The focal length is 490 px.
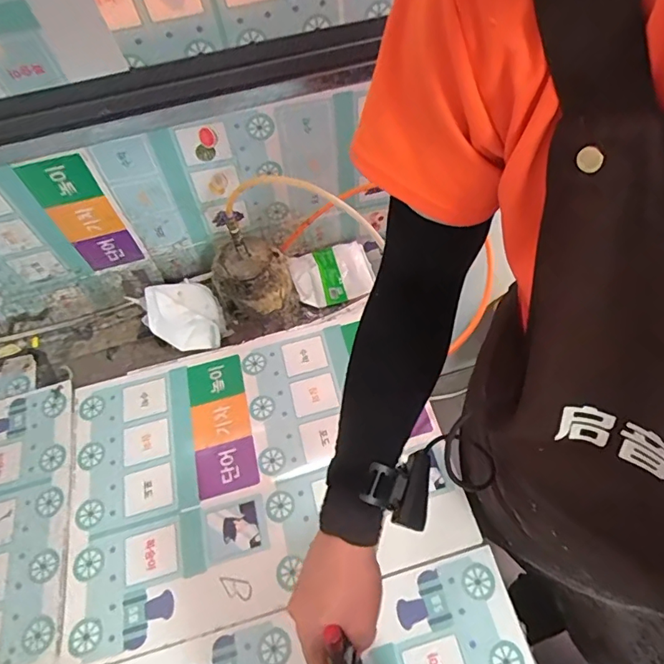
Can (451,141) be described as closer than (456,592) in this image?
Yes

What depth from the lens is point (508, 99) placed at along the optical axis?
0.810 feet

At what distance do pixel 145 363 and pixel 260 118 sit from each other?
17.12 inches

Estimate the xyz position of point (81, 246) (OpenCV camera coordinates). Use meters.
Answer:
(-0.396, -0.137, 0.799)

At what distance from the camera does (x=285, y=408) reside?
0.761m

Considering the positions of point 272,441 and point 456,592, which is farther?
point 272,441

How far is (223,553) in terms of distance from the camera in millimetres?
673

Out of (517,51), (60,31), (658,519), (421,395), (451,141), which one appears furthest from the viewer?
(60,31)

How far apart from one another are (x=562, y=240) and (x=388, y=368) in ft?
0.800

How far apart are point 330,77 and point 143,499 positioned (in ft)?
2.117

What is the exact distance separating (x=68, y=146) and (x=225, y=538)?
0.561 metres

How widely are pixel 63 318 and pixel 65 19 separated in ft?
1.629

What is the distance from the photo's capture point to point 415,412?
470mm

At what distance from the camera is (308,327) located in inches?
32.89

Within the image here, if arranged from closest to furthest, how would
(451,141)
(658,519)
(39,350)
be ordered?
1. (451,141)
2. (658,519)
3. (39,350)

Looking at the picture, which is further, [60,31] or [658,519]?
[60,31]

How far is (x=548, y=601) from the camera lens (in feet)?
3.531

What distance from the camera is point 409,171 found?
31.5 centimetres

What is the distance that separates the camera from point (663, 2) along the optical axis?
0.183 metres

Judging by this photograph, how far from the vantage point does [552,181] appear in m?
0.250

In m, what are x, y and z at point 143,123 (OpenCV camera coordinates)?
(-0.248, -0.276, 0.654)

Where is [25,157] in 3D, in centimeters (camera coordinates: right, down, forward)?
(-40.0, -23.0, 65.8)

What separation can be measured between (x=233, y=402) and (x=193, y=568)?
9.10 inches
